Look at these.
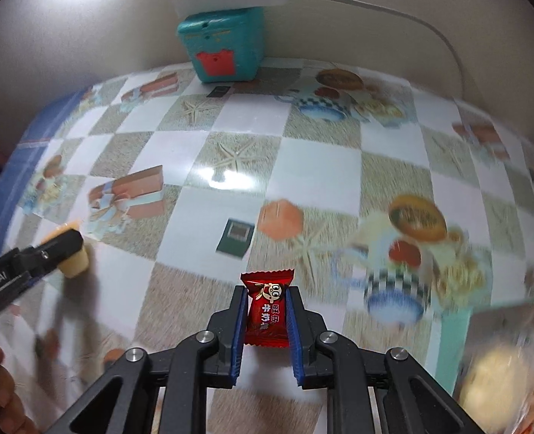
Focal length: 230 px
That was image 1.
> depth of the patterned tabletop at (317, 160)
0.175 m
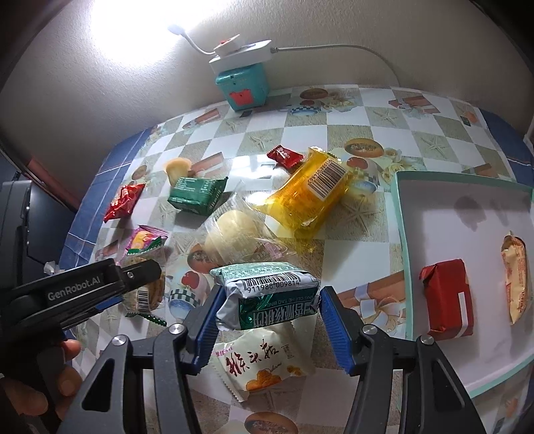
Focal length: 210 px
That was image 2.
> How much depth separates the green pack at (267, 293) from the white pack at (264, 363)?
0.043 m
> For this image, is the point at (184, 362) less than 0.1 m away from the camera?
yes
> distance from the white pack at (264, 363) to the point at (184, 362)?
0.107 m
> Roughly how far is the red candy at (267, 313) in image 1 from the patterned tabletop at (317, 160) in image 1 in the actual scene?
0.119 m
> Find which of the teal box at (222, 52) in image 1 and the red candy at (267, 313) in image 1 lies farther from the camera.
the teal box
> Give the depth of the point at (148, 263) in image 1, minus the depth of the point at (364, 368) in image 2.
0.090 m
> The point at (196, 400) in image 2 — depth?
0.158 m
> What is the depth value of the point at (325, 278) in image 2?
0.183 m
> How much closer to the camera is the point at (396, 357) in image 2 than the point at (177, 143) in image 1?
0.138 m
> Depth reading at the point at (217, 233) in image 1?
0.156 m
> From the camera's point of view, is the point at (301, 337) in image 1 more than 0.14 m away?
no
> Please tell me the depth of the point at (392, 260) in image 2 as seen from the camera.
0.170 m
